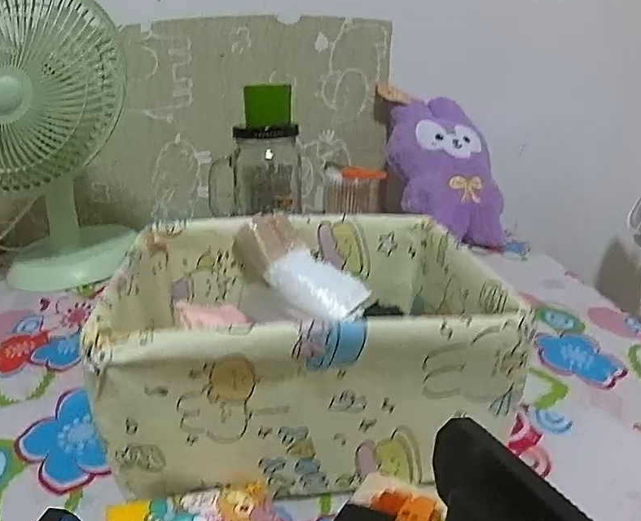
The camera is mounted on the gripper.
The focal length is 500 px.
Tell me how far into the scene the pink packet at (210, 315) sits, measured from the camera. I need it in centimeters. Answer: 27.8 cm.
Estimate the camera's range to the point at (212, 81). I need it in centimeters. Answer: 62.2 cm.
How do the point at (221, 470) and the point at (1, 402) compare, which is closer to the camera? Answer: The point at (221, 470).
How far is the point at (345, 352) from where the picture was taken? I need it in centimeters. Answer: 19.3 cm.
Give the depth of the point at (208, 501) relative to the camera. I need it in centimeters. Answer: 19.3 cm.
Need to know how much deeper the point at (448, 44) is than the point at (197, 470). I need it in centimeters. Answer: 46.0 cm.
